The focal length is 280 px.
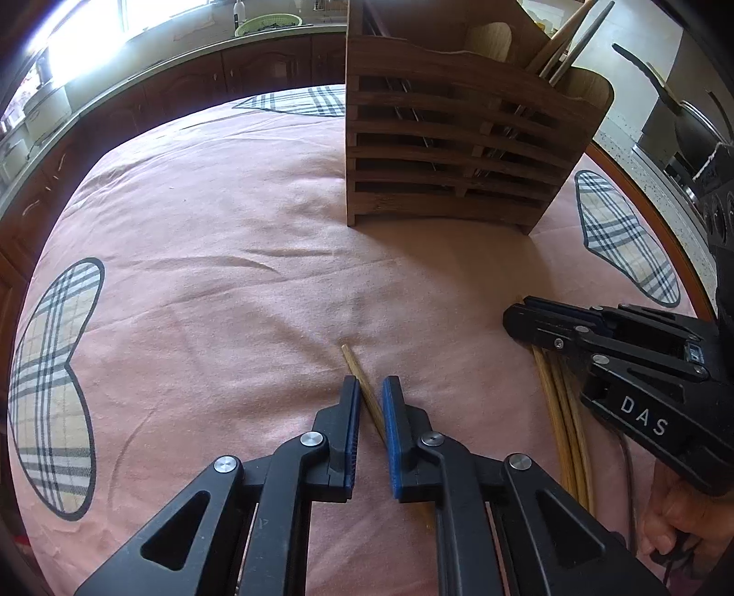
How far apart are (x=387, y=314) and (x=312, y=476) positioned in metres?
0.117

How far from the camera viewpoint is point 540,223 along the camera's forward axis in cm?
23.4

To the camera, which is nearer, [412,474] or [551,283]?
[412,474]

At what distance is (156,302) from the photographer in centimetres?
17.5

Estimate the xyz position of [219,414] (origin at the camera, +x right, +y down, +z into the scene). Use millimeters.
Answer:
(-83, 56, 140)

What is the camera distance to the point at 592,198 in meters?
0.274

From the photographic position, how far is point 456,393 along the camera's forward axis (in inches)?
6.01

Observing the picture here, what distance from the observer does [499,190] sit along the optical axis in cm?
18.8

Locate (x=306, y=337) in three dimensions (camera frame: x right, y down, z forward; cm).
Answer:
(-3.6, 1.4, 16.8)

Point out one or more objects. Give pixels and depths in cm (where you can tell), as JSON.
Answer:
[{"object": "single wooden chopstick", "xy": [355, 367], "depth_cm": 15.7}, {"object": "round table", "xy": [642, 202]}, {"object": "slatted wooden utensil holder", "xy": [458, 151], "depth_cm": 16.1}]

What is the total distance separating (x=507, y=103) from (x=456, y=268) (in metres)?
0.118

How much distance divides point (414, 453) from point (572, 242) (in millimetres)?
254

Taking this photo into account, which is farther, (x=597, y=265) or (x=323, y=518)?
(x=597, y=265)

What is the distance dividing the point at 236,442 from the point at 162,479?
5.7cm

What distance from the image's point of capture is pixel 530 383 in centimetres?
15.5

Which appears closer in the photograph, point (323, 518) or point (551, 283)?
point (323, 518)

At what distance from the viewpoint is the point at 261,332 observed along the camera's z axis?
16.8 cm

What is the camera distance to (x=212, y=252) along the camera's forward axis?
0.199 m
